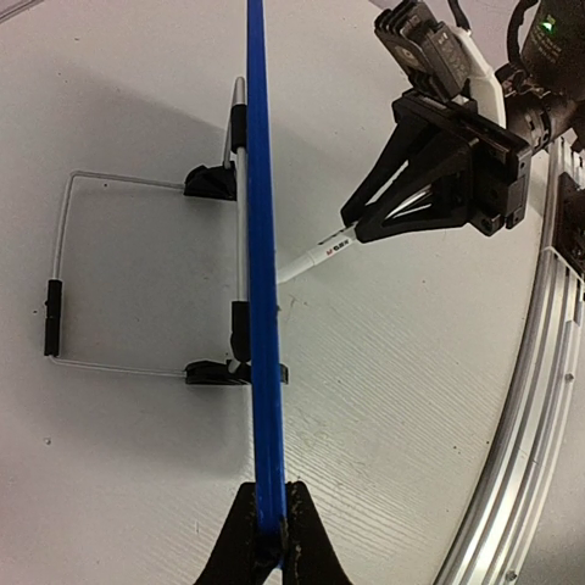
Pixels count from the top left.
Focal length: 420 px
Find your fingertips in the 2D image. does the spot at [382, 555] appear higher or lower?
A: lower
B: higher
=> A
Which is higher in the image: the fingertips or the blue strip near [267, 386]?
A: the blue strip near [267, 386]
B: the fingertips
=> A
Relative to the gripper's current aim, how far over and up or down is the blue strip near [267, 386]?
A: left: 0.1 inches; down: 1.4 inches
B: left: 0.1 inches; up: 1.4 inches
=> B
